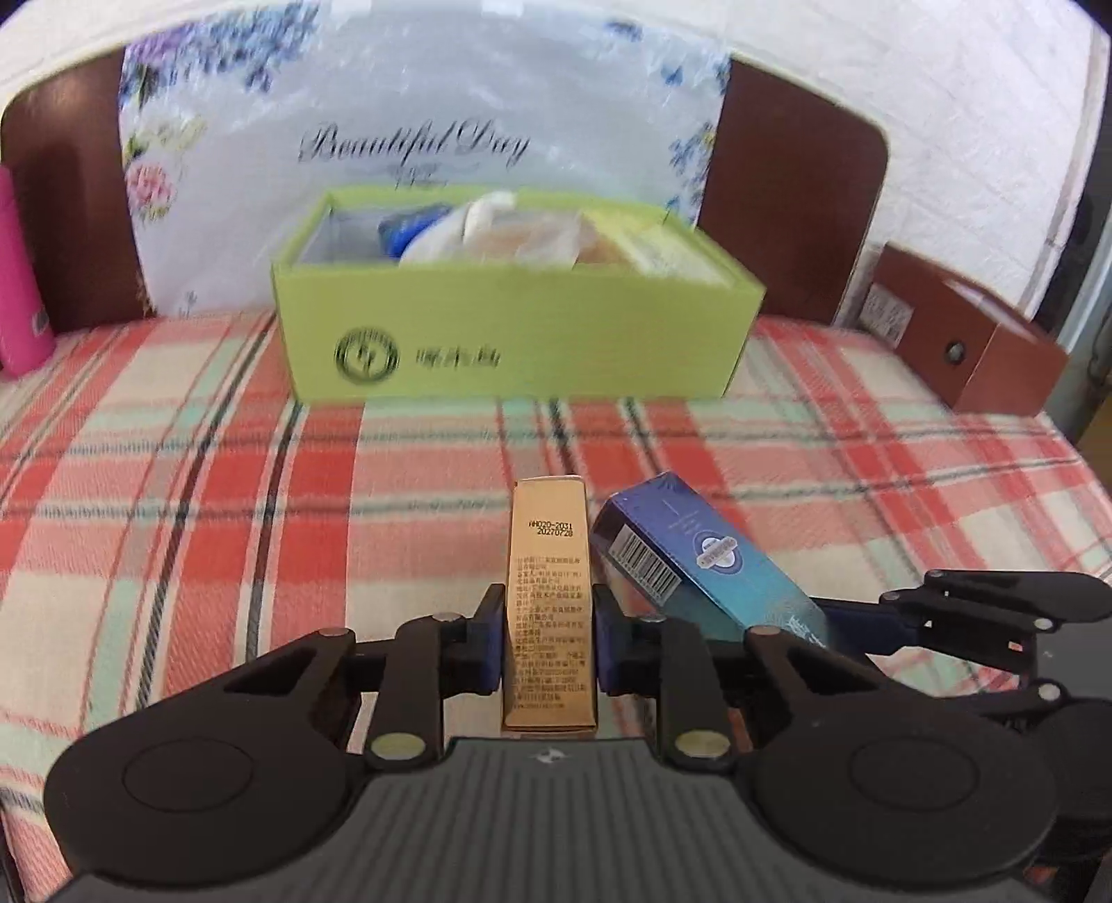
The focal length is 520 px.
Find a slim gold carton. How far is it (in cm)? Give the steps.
Location: (550, 591)
Edges: (505, 606), (592, 606)
Apparent size = 592 - 505 = 87 px
True size: about 2.2 cm
Distance from the camera = focal length * true size / apparent size = 520 * 2.2 / 87 = 13.1 cm
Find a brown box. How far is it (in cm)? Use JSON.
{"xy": [974, 348], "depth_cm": 36.2}
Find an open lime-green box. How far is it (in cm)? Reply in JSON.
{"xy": [515, 327], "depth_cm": 26.7}
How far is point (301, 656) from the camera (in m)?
0.084
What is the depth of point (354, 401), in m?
0.280
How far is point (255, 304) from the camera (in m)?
0.365
